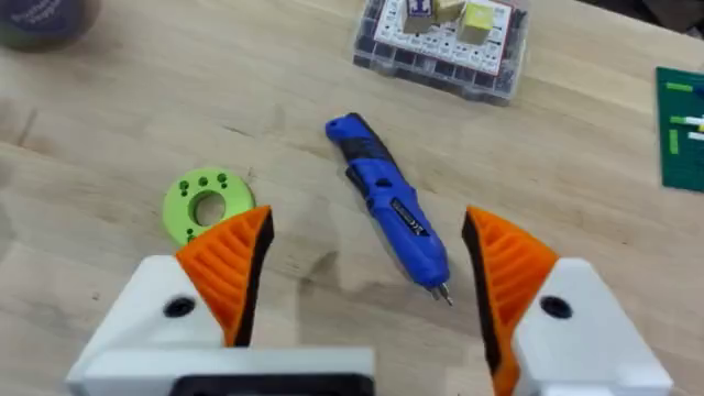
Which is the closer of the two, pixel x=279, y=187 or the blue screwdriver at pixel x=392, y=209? Pretty sure it's the blue screwdriver at pixel x=392, y=209.
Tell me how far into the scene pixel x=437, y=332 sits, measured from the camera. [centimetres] Somewhere near 42.2 cm.
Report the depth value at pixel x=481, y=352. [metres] Somewhere near 0.421 m.
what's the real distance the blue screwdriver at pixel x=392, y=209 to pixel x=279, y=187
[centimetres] 13.4 cm
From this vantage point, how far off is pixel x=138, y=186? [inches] It's 16.9 in away.
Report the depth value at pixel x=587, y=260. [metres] Its depth is about 0.453 m.
